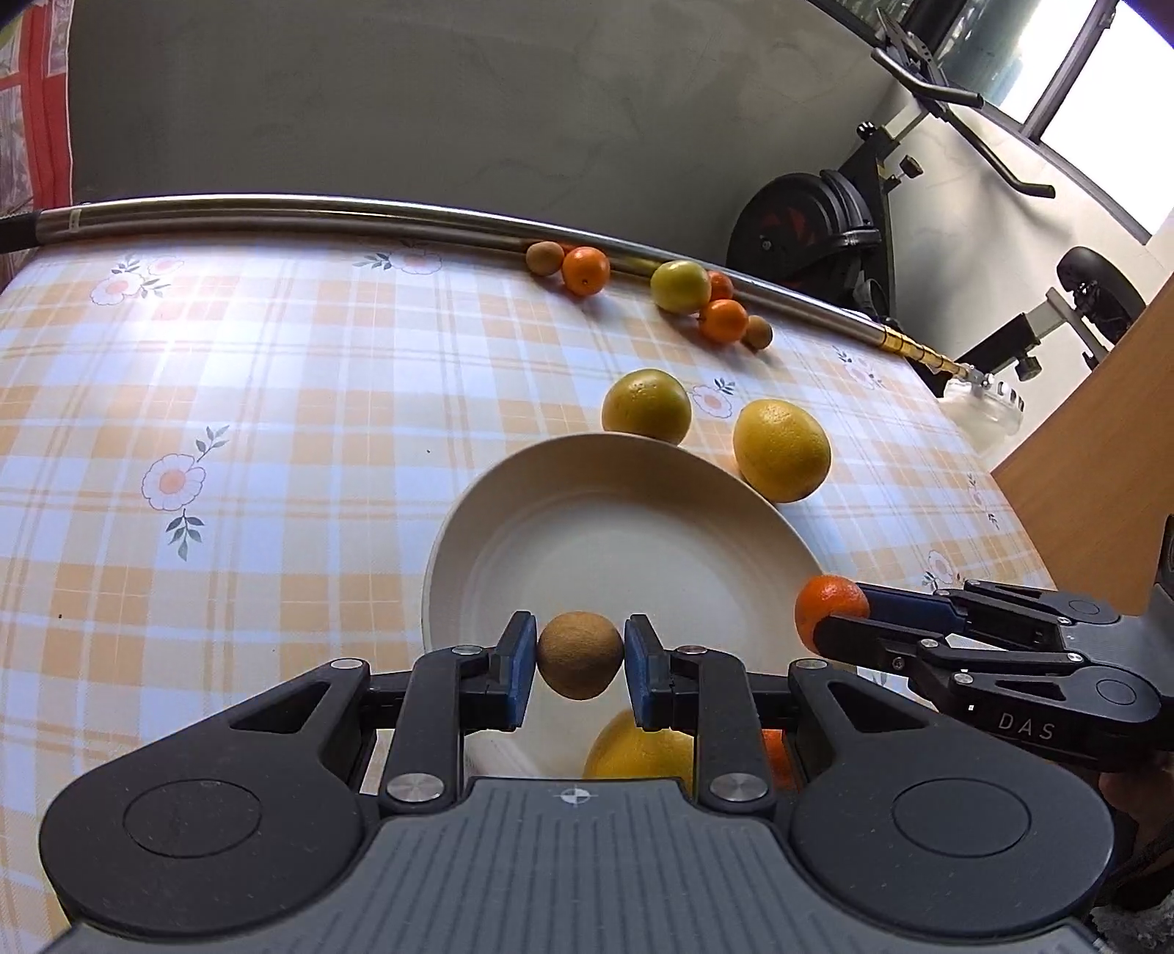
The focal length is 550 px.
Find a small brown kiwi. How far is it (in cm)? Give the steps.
Position in the image: (580, 647)
Opposite edges: (558, 693), (598, 615)
Size in the image = √((598 − 558)² + (693 − 615)²) = 88 px
Actual size ≈ 2.2 cm
Distance from the camera = focal length × actual size / size in the image = 550 × 2.2 / 88 = 13.8 cm
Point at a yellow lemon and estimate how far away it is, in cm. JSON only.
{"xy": [780, 445], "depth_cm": 28.8}
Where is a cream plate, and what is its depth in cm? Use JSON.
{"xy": [613, 525], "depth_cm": 25.9}
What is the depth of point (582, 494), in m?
0.256
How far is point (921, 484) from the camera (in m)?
0.408
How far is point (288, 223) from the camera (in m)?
0.315
